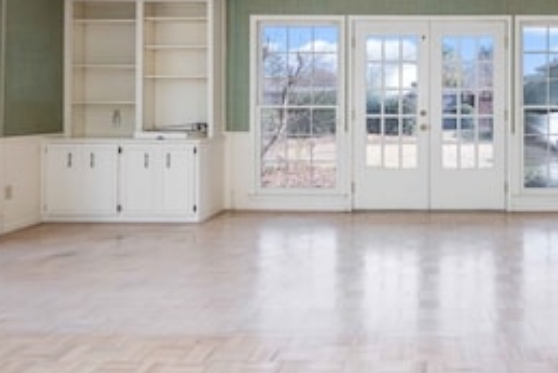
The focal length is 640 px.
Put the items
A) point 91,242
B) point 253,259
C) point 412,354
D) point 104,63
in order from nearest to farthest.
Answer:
1. point 412,354
2. point 253,259
3. point 91,242
4. point 104,63

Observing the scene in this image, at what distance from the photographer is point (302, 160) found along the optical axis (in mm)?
7417

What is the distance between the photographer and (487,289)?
13.7 feet

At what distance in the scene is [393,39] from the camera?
697 cm

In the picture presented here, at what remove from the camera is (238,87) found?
749 cm

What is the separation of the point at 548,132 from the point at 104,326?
4.88m

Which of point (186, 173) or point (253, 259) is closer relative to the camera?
point (253, 259)

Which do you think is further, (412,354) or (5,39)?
(5,39)

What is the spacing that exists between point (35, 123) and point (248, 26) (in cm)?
232

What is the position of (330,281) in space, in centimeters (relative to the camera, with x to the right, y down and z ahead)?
(39, 65, 465)

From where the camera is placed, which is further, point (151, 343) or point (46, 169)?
point (46, 169)

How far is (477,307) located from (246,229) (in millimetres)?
3152

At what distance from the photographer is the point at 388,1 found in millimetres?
6901

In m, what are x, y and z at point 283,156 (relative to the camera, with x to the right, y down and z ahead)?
(0.09, -0.36, 7.47)

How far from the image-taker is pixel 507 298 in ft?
13.0

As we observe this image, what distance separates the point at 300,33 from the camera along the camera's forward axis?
7.26 meters

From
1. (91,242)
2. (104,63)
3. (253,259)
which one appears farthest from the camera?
(104,63)

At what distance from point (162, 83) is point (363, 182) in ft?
8.26

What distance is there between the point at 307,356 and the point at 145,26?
5.08 meters

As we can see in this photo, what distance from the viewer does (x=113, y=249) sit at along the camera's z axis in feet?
20.0

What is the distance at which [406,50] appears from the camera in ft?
22.8

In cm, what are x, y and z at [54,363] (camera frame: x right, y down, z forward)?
(-100, 81, 355)

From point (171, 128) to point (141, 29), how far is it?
111 centimetres
